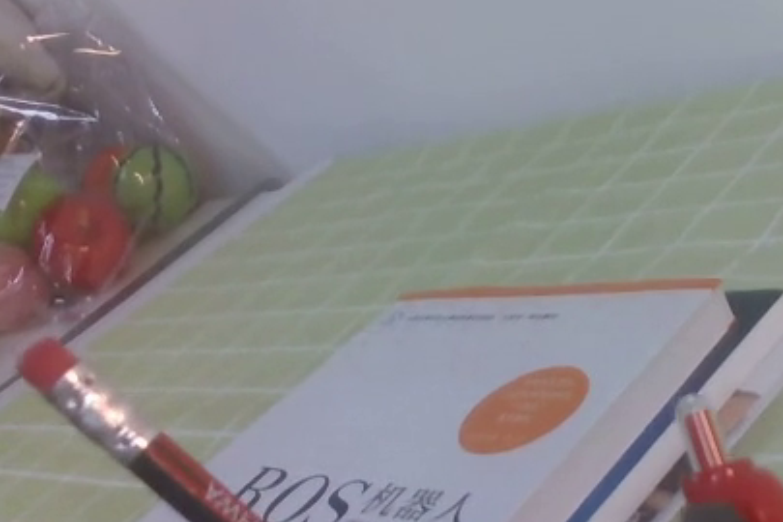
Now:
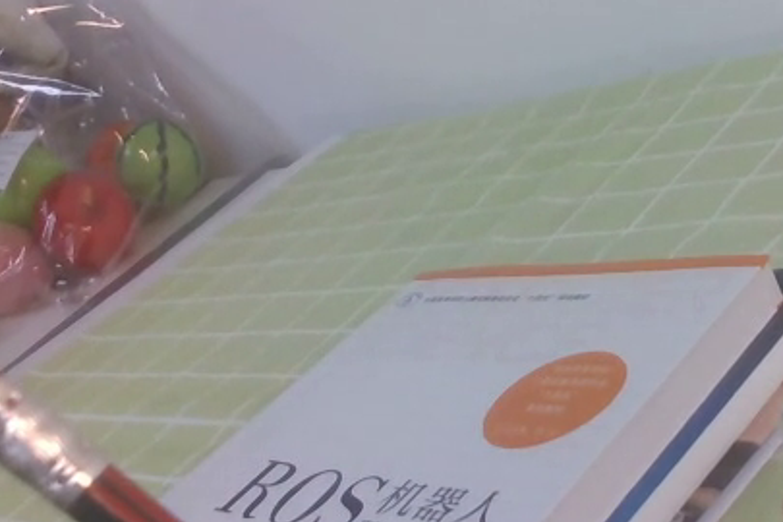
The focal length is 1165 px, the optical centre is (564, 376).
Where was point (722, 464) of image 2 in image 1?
[674, 470]
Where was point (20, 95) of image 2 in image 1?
[19, 119]
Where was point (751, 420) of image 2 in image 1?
hidden
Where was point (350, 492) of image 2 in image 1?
[337, 494]
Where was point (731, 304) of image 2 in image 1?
[685, 324]
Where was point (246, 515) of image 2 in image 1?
hidden
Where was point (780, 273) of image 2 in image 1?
[731, 295]
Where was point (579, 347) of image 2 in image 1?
[547, 362]
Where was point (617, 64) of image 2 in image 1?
[593, 95]
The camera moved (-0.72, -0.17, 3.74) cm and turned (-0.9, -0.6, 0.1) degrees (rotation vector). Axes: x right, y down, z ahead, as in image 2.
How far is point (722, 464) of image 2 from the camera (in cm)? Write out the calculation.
Same point in image 1: (674, 470)
Lens distortion: small
Corrected for the turn = (674, 470) rotated by (0.9, 0.6, -0.1) degrees = (686, 451)
Parallax in x = 686 - 722 = -36 px
Pixels from centre = 686 - 564 = 122 px
Depth = (focal length * move right - pixels from centre * move ahead) / parallax = (1165 * (-0.72) - 122 * 3.74) / (-36) = (-838.8 - 456.28) / (-36) = -1295.08 / (-36) = 36.0 cm
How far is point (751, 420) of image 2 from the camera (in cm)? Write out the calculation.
Same point in image 1: hidden, so can't triangulate
Depth ≈ 37.6 cm
